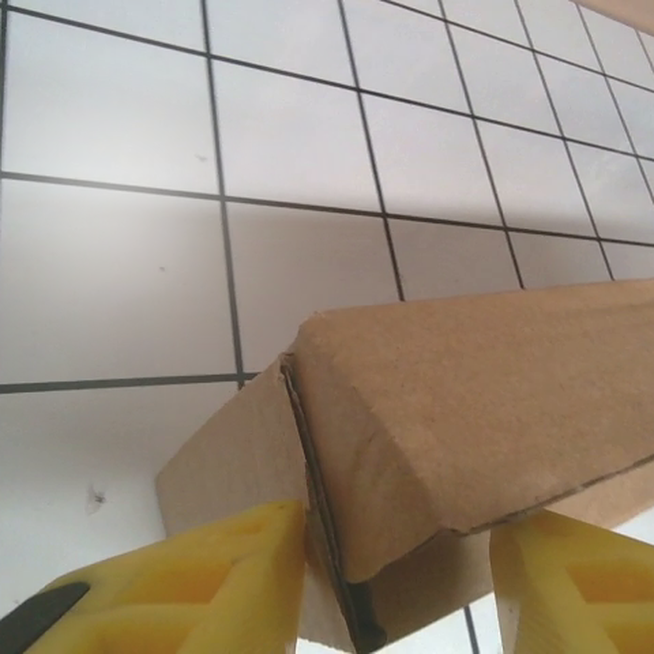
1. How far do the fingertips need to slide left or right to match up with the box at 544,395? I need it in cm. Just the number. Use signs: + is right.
2.7
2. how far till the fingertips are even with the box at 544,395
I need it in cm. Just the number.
1.5
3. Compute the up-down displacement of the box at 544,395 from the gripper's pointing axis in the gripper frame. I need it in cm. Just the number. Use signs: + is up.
1.7
